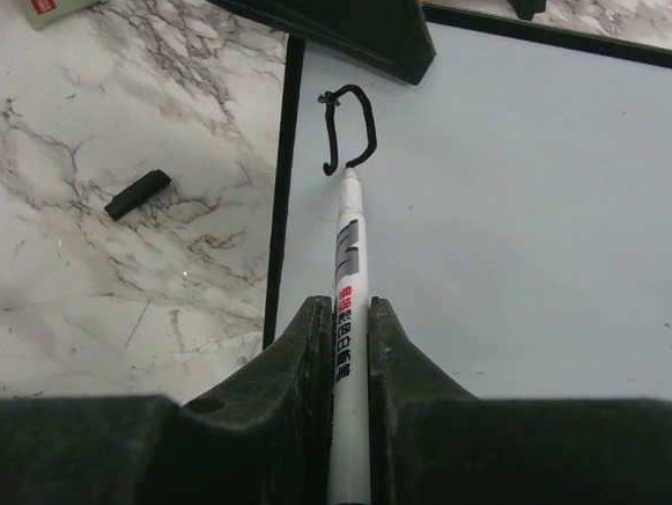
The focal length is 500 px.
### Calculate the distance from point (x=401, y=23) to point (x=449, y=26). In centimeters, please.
about 1.8 cm

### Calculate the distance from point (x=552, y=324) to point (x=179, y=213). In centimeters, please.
about 23.0 cm

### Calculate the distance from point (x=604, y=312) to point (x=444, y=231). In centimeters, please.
about 10.3 cm

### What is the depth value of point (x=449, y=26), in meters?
about 0.161 m

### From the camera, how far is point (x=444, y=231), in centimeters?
about 21.3 cm

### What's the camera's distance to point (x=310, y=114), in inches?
about 7.1 in

